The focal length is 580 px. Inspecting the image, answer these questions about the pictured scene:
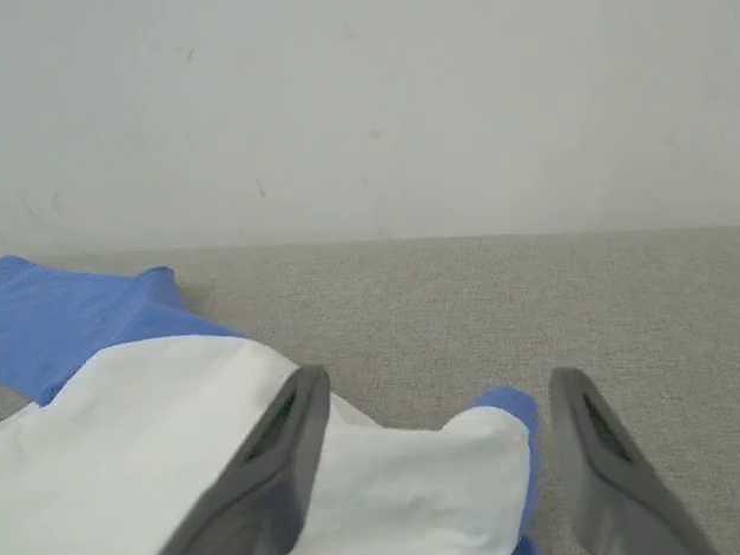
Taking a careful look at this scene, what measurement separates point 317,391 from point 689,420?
0.228 m

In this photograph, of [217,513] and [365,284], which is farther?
[365,284]

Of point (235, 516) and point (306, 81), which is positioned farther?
point (306, 81)

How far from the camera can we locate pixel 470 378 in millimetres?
303

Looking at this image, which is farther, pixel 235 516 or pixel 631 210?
pixel 631 210

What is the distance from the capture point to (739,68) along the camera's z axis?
0.478 m

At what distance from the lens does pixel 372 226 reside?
2.052 feet

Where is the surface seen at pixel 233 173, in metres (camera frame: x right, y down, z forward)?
(-0.135, -0.103, 0.628)

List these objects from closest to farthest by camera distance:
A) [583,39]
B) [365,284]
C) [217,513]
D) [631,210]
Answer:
[217,513]
[365,284]
[583,39]
[631,210]

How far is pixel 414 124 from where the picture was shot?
1.843 feet

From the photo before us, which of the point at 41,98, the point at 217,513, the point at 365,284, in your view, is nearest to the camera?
the point at 217,513

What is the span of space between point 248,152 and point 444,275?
11.53 inches

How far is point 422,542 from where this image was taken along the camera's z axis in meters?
0.203

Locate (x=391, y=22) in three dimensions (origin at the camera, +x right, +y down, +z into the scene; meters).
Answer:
(0.021, -0.214, 0.522)

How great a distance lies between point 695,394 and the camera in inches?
10.64

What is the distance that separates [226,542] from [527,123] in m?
0.525

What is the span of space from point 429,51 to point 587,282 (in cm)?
26.4

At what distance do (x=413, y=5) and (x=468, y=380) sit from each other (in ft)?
1.143

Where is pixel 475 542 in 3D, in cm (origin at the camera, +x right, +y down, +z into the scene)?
(3.8, 9.5, 19.6)

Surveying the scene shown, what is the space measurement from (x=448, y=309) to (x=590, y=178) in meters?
0.272

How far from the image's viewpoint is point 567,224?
0.580 meters

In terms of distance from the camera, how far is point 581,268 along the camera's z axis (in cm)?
39.3

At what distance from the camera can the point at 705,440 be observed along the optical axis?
245mm
